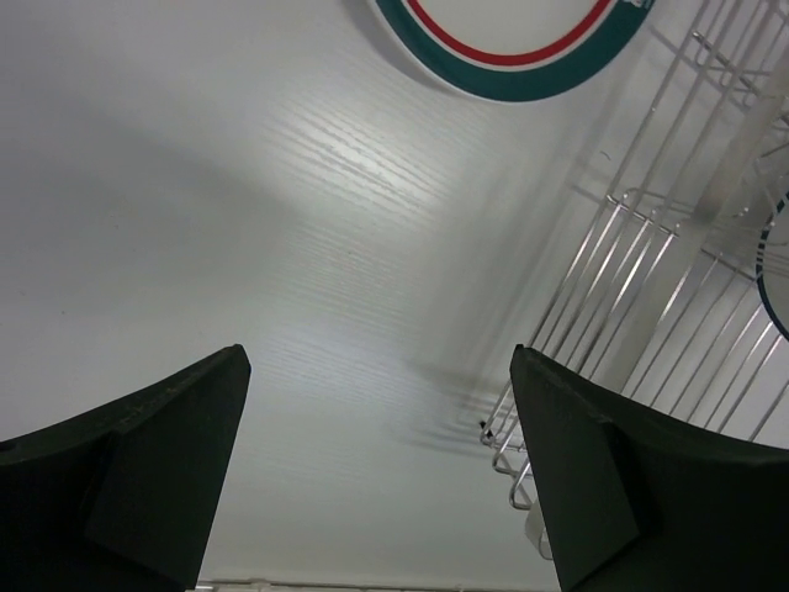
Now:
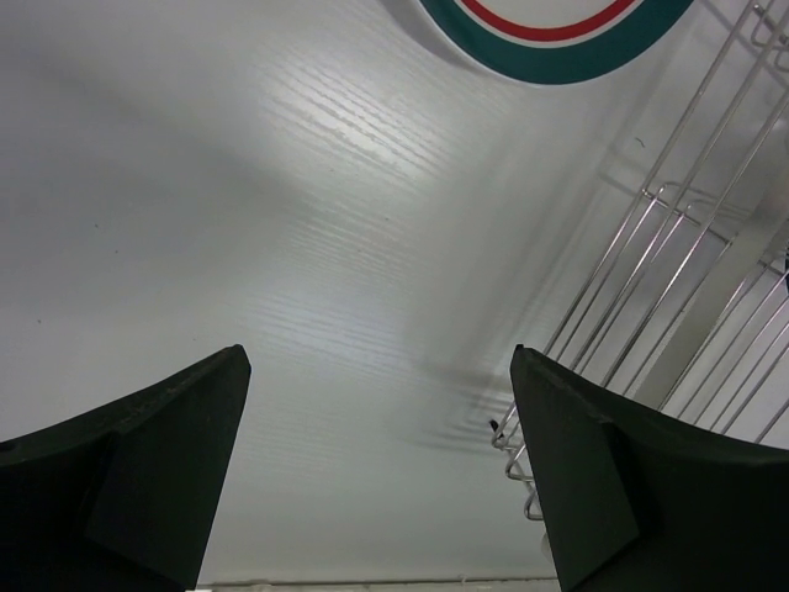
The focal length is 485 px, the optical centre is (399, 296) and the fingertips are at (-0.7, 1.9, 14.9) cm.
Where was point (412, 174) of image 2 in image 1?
[396, 183]
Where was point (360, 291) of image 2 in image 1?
[352, 292]
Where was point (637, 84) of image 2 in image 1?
[597, 102]
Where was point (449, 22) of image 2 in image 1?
[423, 51]
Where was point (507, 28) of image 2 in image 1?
[475, 56]
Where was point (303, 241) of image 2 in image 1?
[298, 243]
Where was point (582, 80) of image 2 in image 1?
[544, 98]
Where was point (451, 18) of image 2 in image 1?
[425, 48]
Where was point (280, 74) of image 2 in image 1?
[276, 96]
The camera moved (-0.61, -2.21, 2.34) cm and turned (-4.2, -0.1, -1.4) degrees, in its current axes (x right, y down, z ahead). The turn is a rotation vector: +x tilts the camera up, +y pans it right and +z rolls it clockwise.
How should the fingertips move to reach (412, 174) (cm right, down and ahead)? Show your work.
Same point in image 1: (396, 183)
Lens distortion: small
Corrected for the turn = (396, 183) rotated by (4.2, 0.1, 1.4) degrees = (400, 145)
Parallax in y = 145 - 174 = -29 px
Pixels from centre = 145 - 296 = -151 px
Depth = (focal length × move down - pixels from centre × move ahead) / parallax = (485 × (-2.21) - (-151) × 2.34) / (-29) = (-1071.85 - (-353.34)) / (-29) = -718.51 / (-29) = 24.8 cm
Right of the camera = (x - centre x) × depth / focal length = (412 - 399) × 24.8 / 485 = 0.7 cm
Down from the camera = (y - centre y) × depth / focal length = (174 - 296) × 24.8 / 485 = -6.2 cm
From the fingertips = (right, down, depth) - fingertips = (0.7, -6.2, 24.8) - (-0.7, 1.9, 14.9) = (1.4, -8.1, 9.9) cm
Would the fingertips close on that exact spot? no
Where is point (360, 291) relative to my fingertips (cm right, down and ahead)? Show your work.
Same point in image 1: (352, 292)
Lens distortion: small
Corrected for the turn = (352, 292) rotated by (4.2, 0.1, 1.4) degrees = (353, 255)
Parallax in y = 255 - 291 = -36 px
Pixels from centre = 255 - 296 = -41 px
Depth = (focal length × move down - pixels from centre × move ahead) / parallax = (485 × (-2.21) - (-41) × 2.34) / (-36) = (-1071.85 - (-95.94)) / (-36) = -975.91 / (-36) = 27.1 cm
Right of the camera = (x - centre x) × depth / focal length = (360 - 399) × 27.1 / 485 = -2.2 cm
Down from the camera = (y - centre y) × depth / focal length = (291 - 296) × 27.1 / 485 = -0.3 cm
From the fingertips = (right, down, depth) - fingertips = (-2.2, -0.3, 27.1) - (-0.7, 1.9, 14.9) = (-1.5, -2.2, 12.2) cm
Would the fingertips close on that exact spot? no
